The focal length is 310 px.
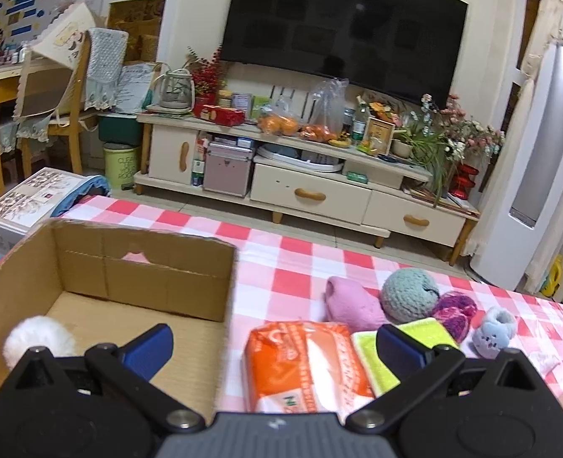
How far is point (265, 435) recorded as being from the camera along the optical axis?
0.052 m

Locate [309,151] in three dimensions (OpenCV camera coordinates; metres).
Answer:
(0.128, -0.351, 1.398)

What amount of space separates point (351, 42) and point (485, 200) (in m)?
1.020

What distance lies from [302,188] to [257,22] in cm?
86.7

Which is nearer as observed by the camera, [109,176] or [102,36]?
[102,36]

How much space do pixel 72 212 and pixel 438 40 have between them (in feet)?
5.435

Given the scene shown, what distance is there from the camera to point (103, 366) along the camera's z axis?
0.071 meters

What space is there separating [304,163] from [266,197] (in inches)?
9.05

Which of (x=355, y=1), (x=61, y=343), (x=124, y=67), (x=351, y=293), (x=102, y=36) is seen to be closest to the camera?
(x=61, y=343)

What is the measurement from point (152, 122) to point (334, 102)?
0.832 m

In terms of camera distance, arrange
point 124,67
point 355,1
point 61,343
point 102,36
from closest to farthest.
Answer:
point 61,343 → point 102,36 → point 355,1 → point 124,67

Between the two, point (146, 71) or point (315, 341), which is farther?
point (146, 71)

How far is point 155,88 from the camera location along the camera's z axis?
1.398 meters

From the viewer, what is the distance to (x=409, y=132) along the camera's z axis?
1.457 m

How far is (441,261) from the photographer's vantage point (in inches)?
58.55

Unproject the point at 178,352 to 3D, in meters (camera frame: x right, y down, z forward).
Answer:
(-0.101, 0.120, 0.278)

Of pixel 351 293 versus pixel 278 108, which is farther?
pixel 278 108

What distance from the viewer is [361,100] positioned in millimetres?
1431

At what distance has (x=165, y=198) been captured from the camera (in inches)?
59.59

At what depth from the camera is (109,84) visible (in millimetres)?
1307

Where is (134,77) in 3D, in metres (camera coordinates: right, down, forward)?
(-0.799, -0.850, 1.446)

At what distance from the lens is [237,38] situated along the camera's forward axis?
1.345m

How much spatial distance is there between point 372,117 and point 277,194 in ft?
1.940
